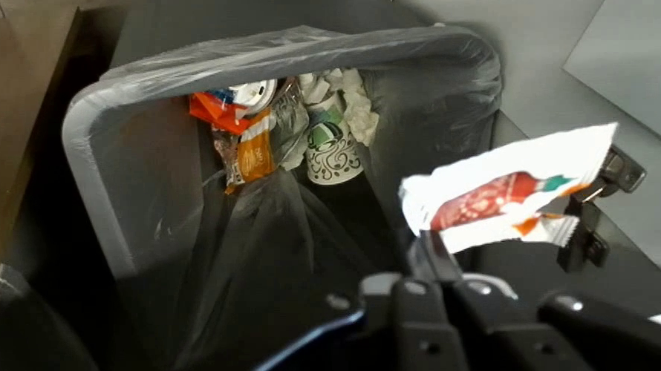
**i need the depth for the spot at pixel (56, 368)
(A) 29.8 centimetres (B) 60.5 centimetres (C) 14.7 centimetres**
B

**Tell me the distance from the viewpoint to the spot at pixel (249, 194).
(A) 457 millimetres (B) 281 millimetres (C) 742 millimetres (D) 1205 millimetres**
C

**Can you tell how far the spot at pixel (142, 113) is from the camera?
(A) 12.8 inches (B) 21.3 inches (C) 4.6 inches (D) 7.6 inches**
B

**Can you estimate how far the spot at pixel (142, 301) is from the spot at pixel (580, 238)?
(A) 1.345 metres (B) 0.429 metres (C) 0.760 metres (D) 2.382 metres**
B

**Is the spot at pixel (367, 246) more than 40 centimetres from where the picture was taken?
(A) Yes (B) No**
A

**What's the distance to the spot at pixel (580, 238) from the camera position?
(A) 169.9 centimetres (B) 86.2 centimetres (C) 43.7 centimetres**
C

